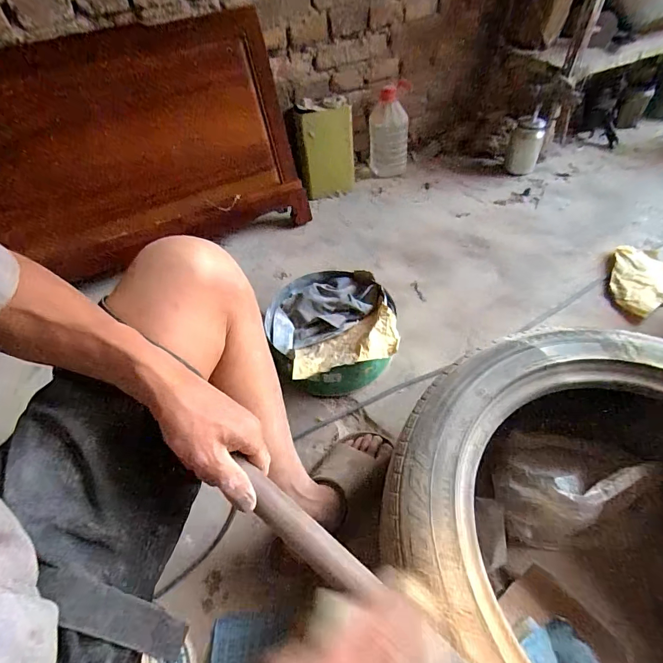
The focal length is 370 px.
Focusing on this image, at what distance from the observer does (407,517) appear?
0.421 metres

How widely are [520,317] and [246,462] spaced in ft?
2.409

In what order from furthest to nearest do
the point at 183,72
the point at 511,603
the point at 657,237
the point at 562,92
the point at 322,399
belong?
1. the point at 562,92
2. the point at 657,237
3. the point at 183,72
4. the point at 322,399
5. the point at 511,603

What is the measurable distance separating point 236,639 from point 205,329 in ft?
1.516

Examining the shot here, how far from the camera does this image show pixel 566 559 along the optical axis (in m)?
0.548

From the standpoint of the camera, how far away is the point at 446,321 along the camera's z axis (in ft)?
2.802

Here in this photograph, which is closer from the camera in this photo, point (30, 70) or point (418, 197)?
point (30, 70)

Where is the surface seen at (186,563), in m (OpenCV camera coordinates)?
(-0.228, 0.365, 0.586)

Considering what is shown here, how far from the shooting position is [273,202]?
3.528 feet

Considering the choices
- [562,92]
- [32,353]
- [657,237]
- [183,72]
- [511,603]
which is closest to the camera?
[32,353]

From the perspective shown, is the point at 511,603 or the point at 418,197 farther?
the point at 418,197

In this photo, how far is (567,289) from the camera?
878mm

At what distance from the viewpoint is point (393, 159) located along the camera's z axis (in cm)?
125.1

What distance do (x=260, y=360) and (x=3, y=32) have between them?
925 millimetres

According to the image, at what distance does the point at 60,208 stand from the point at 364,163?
3.046ft

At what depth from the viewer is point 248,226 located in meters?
1.106

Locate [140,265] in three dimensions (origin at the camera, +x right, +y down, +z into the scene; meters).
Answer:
(-0.179, -0.062, 0.350)

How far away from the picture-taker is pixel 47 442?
32.5 centimetres

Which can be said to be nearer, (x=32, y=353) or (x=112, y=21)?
(x=32, y=353)

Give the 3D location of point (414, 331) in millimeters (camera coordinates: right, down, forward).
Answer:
(189, -1, 847)

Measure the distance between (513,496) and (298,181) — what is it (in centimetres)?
90.8

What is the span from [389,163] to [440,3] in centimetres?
42.1

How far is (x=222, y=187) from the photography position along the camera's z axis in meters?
1.015
